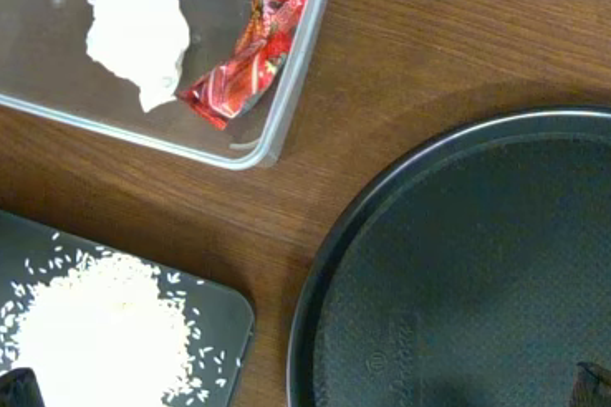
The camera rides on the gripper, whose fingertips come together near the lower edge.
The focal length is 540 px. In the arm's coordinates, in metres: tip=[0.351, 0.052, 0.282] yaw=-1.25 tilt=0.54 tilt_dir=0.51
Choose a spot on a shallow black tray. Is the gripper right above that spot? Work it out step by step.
Shallow black tray: at (515, 253)
Spot straight below the gripper: (356, 284)
Offset right in the picture ≈ 0.111 m
Offset up in the picture ≈ 0.022 m
Picture right, in the arm's axes = (cos(yaw), sin(yaw)) = (cos(-1.25), sin(-1.25)) = (0.315, -0.949)
Picture up, in the arm's axes = (-sin(yaw), cos(yaw)) = (0.949, 0.315)
Move = offset right × picture right + offset up × picture up = 0.111 × (0.315, -0.949) + 0.022 × (0.949, 0.315) = (0.056, -0.098) m
New position = tip + move = (0.351, 0.052) + (0.056, -0.098) = (0.407, -0.046) m
Distance to move = √(0.056² + (-0.098)²) = 0.113 m
Lined up (within 0.02 m)? 0.113 ≥ 0.02, so no
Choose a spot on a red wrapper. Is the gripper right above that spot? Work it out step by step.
Red wrapper: at (221, 96)
Spot straight below the gripper: (356, 284)
Offset right in the picture ≈ -0.093 m
Offset up in the picture ≈ 0.130 m
Picture right, in the arm's axes = (cos(yaw), sin(yaw)) = (cos(-1.25), sin(-1.25)) = (0.315, -0.949)
Picture up, in the arm's axes = (-sin(yaw), cos(yaw)) = (0.949, 0.315)
Move = offset right × picture right + offset up × picture up = -0.093 × (0.315, -0.949) + 0.130 × (0.949, 0.315) = (0.094, 0.129) m
New position = tip + move = (0.351, 0.052) + (0.094, 0.129) = (0.445, 0.181) m
Distance to move = √(0.094² + 0.129²) = 0.160 m
Lined up (within 0.02 m)? 0.160 ≥ 0.02, so no
